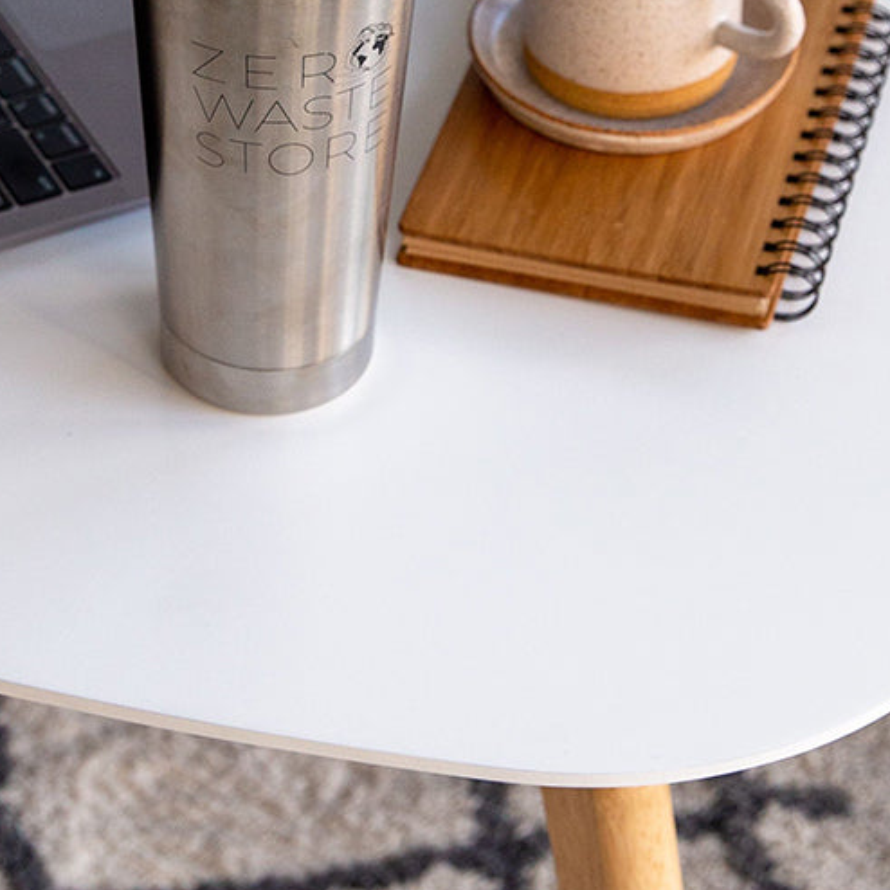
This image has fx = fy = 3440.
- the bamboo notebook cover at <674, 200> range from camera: 109 cm.
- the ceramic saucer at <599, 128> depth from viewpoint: 110 cm.
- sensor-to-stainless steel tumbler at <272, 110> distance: 93 cm.
